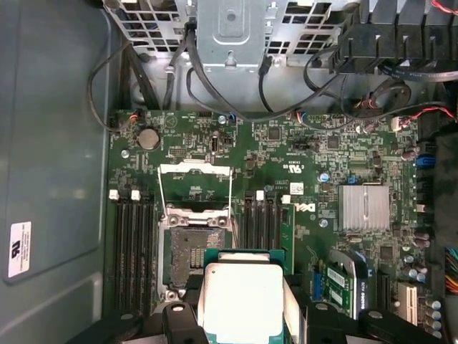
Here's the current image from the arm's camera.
The real-world width of the silver heatsink is close to 0.05 m.
The distance of the cpu cover at column 194, row 168 from the silver heatsink at column 365, row 208 is about 0.17 m.
The distance from the camera to the cpu cover is 0.28 m.
The range from the camera to the silver heatsink is 0.27 m.
